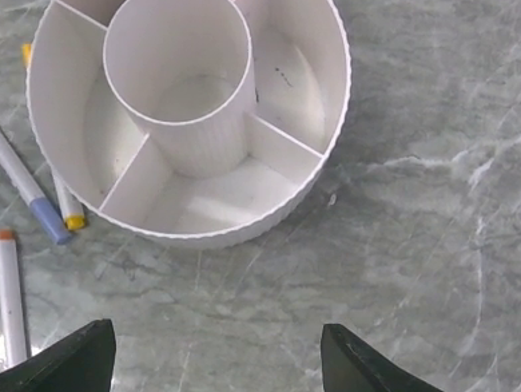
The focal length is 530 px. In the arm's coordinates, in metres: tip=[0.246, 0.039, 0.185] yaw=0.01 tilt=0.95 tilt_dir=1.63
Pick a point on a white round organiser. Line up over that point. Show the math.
White round organiser: at (189, 105)
Spot straight below the gripper: (248, 320)
Error right in the image: about -0.034 m
Error up in the image: about 0.126 m
Image right, in the arm's axes = (cos(yaw), sin(yaw)) = (cos(0.01), sin(0.01)) = (1.000, 0.010)
Image up, in the arm's axes = (-sin(yaw), cos(yaw)) = (-0.010, 1.000)
Move = error right * image right + error up * image up = -0.034 * (1.000, 0.010) + 0.126 * (-0.010, 1.000) = (-0.035, 0.126) m
New position = tip + move = (0.246, 0.039) + (-0.035, 0.126) = (0.211, 0.165) m
Length of the move = sqrt((-0.035)^2 + 0.126^2) = 0.131 m
Already lined up (within 0.02 m)? 0.131 >= 0.02, so no
